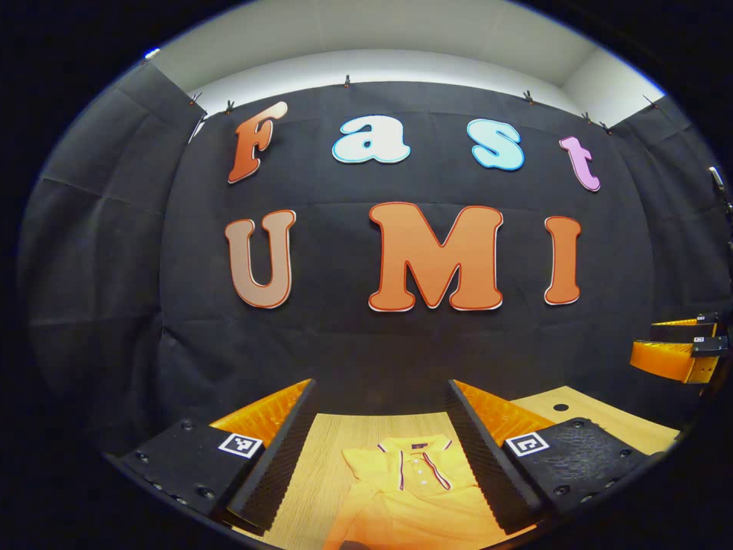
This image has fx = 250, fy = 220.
The worktop at (331,459) appears at a camera distance of 0.411m.
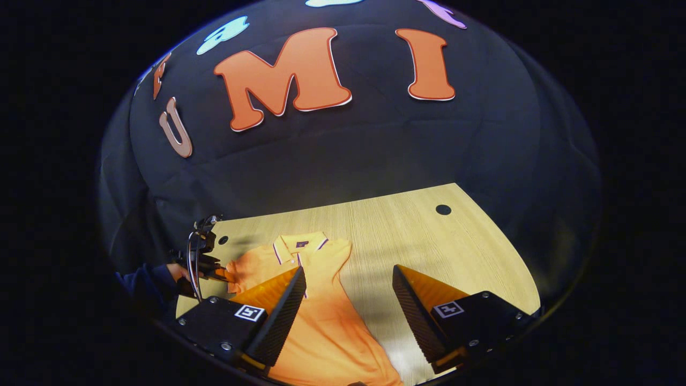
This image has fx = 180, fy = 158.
The orange polo shirt at (321,316) appears at a camera distance of 0.262m.
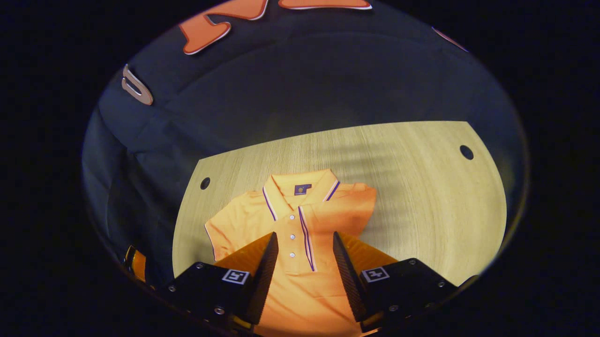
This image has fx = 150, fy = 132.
The light wooden table at (422,187) appears at a camera distance of 0.223m.
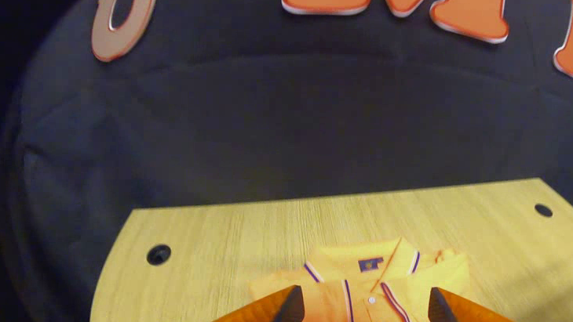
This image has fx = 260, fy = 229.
The spot at (483,184) appears at a camera distance of 0.454m.
